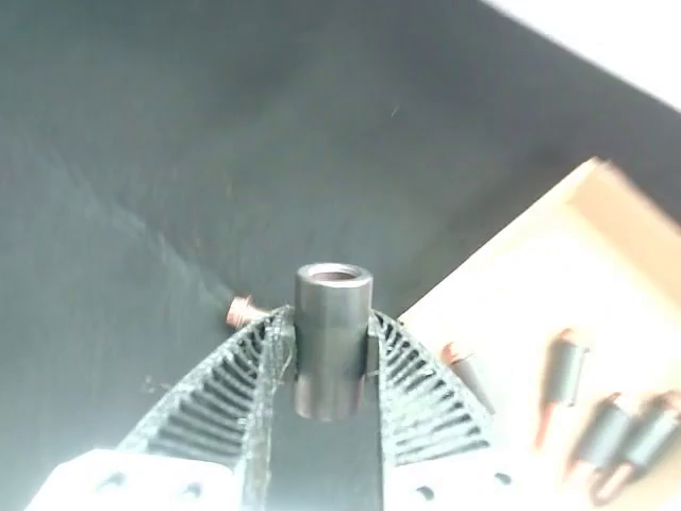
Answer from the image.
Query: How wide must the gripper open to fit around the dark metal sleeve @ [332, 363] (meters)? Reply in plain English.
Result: Maybe 0.018 m.
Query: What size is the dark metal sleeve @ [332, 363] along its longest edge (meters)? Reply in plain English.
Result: Around 0.041 m long.
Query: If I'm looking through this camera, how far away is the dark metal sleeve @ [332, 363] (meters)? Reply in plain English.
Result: 0.122 m.
